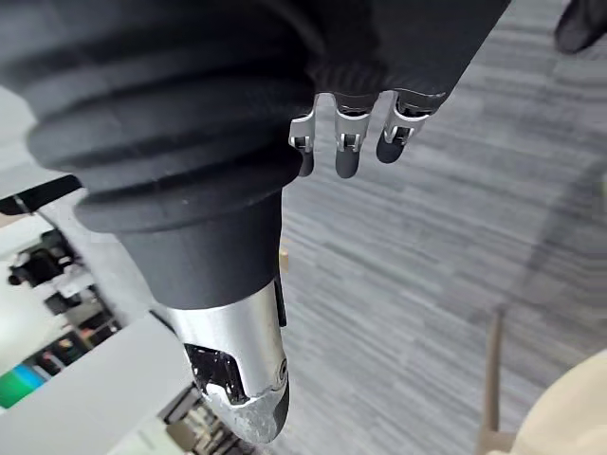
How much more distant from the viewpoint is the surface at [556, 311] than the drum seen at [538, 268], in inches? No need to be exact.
Not in the image.
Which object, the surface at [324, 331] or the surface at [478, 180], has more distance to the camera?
surface at [324, 331]
